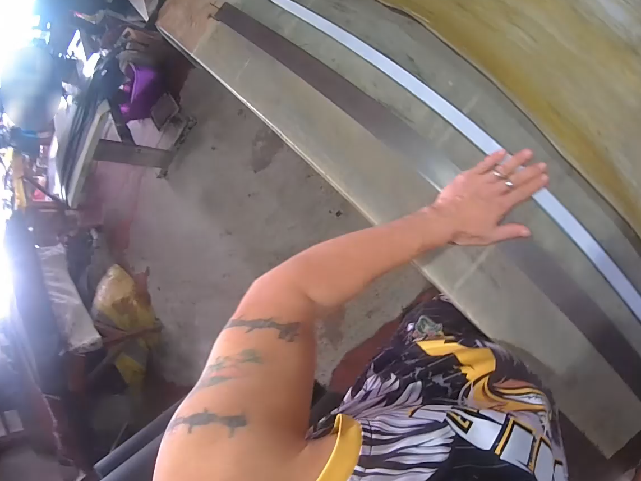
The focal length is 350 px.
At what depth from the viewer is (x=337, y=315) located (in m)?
1.551

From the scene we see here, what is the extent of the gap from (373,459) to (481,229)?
0.346 m

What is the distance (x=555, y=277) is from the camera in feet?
1.354

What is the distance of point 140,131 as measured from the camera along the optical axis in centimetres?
238.4

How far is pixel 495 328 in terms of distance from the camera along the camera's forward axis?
0.465 m

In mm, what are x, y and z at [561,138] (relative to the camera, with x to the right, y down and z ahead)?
(345, -152, 395)

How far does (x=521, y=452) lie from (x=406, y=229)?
28.9 cm

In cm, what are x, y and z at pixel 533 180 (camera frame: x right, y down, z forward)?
(29.6, -8.5, 41.4)

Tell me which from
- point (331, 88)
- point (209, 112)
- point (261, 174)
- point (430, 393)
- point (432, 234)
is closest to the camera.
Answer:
point (430, 393)

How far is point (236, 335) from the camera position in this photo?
0.289 meters

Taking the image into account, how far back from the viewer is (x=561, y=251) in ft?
1.334

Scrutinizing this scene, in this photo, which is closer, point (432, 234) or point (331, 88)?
point (432, 234)

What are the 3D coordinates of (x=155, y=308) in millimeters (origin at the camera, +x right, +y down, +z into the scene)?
(-1223, 491, 2291)

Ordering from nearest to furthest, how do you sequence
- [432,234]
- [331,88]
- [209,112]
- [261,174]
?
[432,234], [331,88], [261,174], [209,112]

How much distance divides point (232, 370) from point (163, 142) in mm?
2227

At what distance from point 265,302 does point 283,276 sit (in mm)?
43

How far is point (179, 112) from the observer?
1975 millimetres

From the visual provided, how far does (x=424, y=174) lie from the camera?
0.502 metres

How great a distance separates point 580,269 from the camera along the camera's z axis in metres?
0.392

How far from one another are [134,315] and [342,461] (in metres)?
2.379

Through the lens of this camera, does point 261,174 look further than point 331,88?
Yes

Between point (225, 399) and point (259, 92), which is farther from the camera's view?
point (259, 92)

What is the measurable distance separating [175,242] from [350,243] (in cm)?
198.0
